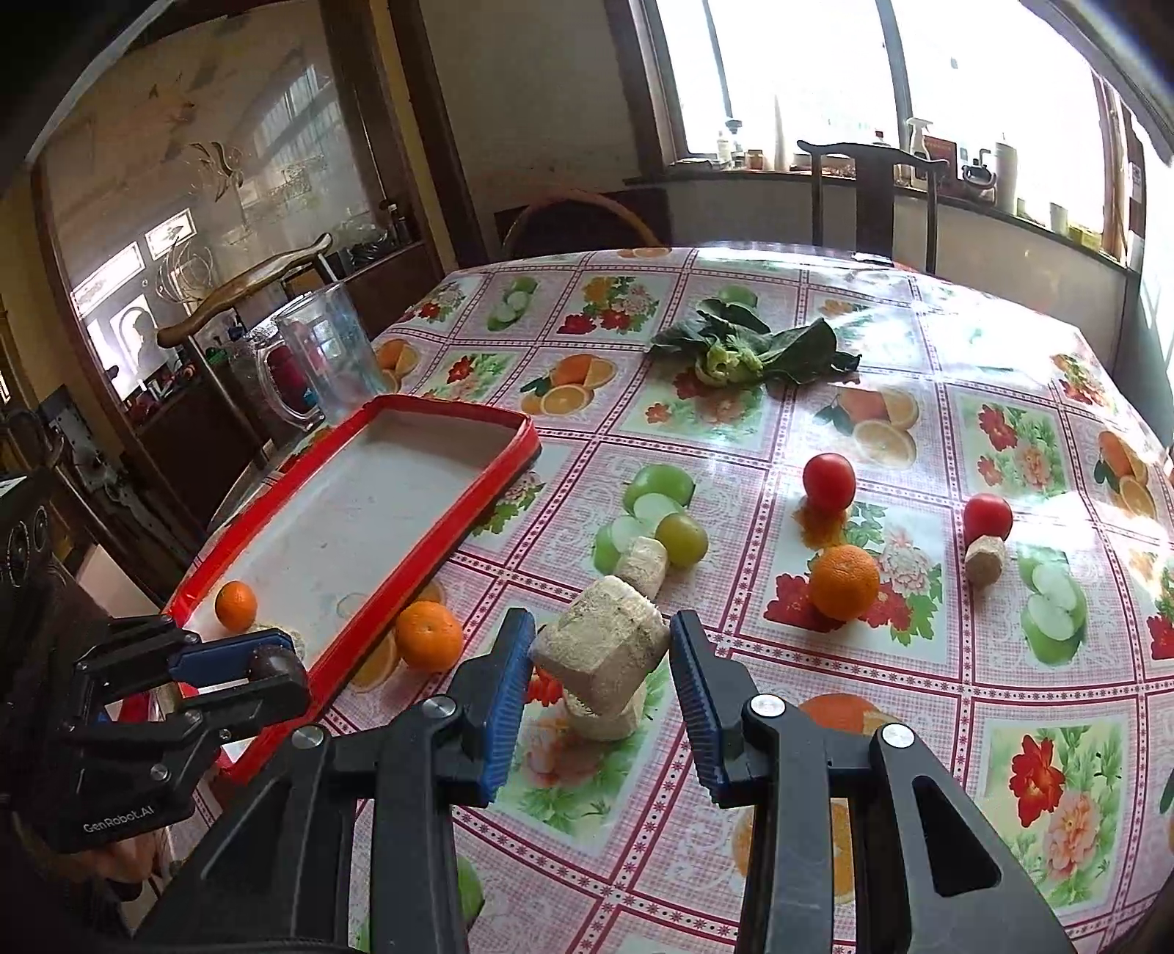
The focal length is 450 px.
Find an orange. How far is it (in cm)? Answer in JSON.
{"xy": [845, 577], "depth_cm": 17.4}
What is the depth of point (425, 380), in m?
0.459
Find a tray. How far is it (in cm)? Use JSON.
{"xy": [332, 551], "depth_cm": 28.8}
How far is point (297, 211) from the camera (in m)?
1.004
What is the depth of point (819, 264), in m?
0.391
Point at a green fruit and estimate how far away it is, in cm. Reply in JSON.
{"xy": [687, 541], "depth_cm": 21.6}
